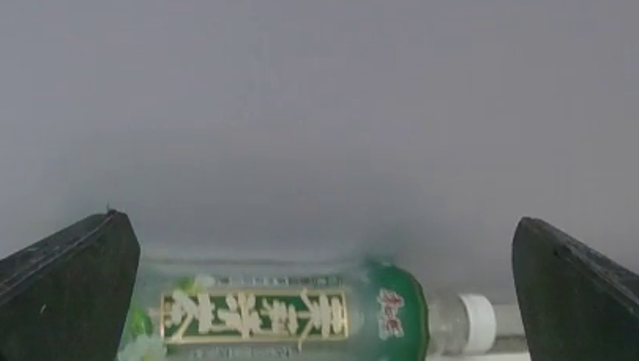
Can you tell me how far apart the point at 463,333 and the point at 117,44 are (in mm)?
223

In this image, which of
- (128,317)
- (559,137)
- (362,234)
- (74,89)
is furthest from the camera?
(362,234)

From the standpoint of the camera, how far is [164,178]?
0.310 m

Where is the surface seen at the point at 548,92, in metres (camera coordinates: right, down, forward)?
(0.105, -0.040, 0.307)

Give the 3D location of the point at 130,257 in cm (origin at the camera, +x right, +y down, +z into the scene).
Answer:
(-4.1, 1.7, 15.0)

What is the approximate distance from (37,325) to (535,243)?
88 millimetres

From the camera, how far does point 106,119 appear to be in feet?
0.928

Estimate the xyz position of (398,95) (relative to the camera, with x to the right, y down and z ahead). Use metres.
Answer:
(0.034, -0.037, 0.295)

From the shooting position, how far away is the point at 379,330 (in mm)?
327

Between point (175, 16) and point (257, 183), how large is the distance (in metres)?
0.096

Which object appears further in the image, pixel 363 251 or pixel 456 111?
pixel 363 251

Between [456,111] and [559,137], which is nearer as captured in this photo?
[456,111]

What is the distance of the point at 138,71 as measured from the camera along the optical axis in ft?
0.877

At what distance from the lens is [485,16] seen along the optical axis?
271 mm

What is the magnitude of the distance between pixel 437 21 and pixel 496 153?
88 mm

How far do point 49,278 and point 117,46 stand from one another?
0.165m

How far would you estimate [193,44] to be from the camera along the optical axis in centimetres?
26.2

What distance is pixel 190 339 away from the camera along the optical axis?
304mm

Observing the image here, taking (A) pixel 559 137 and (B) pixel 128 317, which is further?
(A) pixel 559 137

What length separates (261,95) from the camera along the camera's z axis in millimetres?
285

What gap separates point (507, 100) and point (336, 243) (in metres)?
0.115

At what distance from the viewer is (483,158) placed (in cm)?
33.2

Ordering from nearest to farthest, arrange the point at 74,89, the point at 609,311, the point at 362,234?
the point at 609,311, the point at 74,89, the point at 362,234
